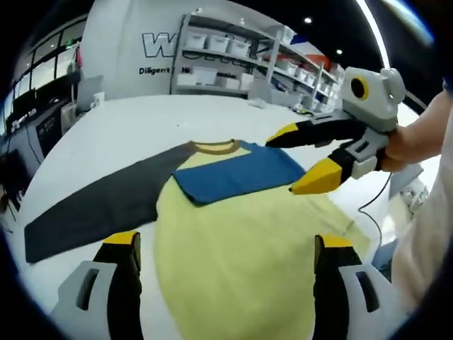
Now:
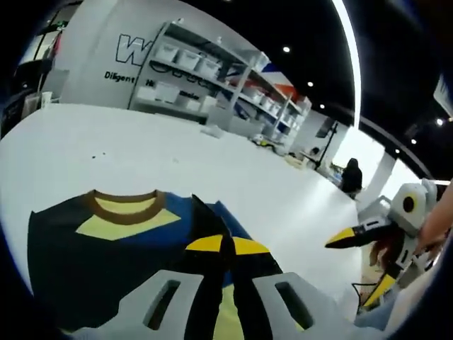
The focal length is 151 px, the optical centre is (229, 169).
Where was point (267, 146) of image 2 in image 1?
[306, 113]
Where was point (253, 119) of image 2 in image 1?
[291, 90]
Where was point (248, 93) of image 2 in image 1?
[281, 67]
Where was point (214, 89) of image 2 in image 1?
[249, 67]
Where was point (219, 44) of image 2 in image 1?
[242, 25]
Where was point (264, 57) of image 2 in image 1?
[288, 30]
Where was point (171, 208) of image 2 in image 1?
[245, 147]
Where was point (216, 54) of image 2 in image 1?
[243, 35]
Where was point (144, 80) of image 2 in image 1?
[180, 68]
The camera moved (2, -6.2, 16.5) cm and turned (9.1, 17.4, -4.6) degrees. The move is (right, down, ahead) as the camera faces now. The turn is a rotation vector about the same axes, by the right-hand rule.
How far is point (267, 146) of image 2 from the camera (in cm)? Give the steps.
Same point in image 1: (306, 113)
Lens distortion: too large to triangulate
Depth ≈ 129.1 cm
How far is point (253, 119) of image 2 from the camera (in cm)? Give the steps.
Same point in image 1: (291, 90)
Lens distortion: too large to triangulate
Depth ≈ 356.3 cm
